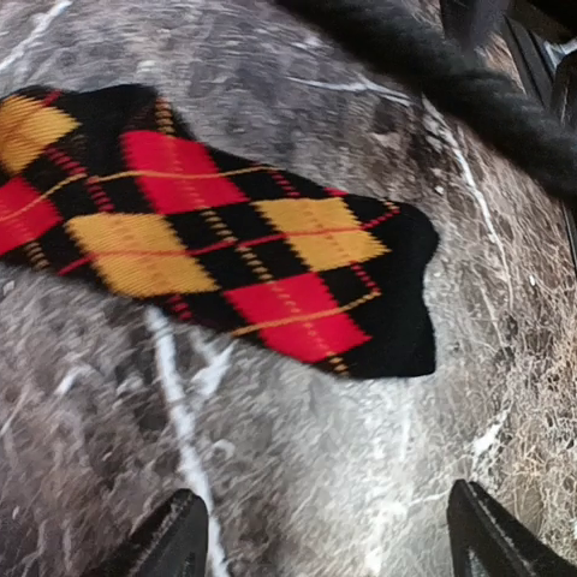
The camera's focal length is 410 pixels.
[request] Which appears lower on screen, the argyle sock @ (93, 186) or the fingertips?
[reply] The fingertips.
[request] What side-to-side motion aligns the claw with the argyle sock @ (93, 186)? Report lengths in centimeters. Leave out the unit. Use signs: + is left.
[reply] 9.0
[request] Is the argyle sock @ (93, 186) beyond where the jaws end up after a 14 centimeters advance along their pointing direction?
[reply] No.
